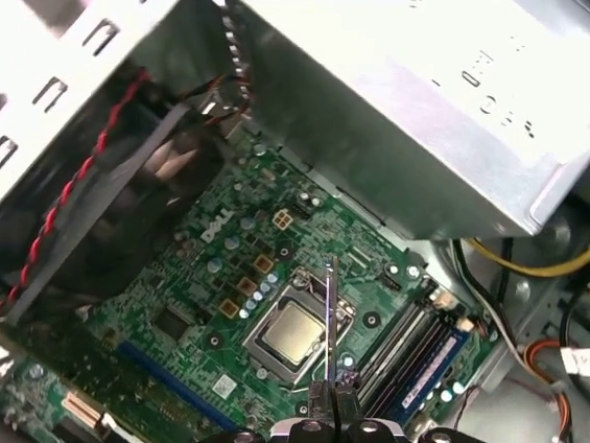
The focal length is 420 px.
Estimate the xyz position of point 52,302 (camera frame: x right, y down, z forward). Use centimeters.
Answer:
(-9.3, 3.1, 15.8)

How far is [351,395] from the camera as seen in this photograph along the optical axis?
0.438ft

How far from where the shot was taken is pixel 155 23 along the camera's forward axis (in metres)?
0.126

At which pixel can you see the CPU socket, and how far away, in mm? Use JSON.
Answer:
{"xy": [292, 336], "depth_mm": 268}

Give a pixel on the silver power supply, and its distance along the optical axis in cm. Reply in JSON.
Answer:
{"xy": [444, 96], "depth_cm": 14.2}

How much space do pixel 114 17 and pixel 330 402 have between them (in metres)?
0.135

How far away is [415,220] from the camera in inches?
9.04

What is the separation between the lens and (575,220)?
0.294 meters

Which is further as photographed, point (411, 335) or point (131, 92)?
point (411, 335)

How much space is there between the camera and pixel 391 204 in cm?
23.5

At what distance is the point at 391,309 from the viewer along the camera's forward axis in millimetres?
278

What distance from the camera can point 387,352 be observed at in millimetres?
272

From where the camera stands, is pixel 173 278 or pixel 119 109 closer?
pixel 119 109

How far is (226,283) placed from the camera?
0.275 meters

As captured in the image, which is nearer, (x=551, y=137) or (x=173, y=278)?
(x=551, y=137)

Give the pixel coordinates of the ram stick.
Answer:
(329, 315)

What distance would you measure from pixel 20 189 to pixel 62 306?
0.192ft

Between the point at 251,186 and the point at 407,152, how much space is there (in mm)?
144

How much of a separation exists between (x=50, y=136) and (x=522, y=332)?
30.2 cm

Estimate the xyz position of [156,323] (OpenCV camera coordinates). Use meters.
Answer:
(-0.091, 0.067, 0.270)
